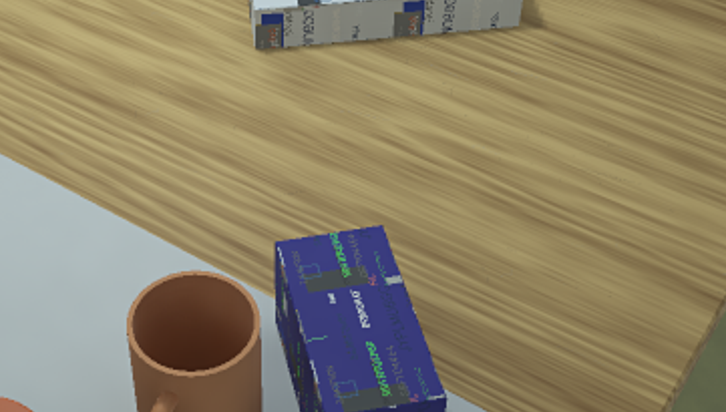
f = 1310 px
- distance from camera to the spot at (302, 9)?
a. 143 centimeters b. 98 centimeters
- b
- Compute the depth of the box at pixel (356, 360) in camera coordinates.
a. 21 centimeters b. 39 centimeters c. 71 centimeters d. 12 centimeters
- c
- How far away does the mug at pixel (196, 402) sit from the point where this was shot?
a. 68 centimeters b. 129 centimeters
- a
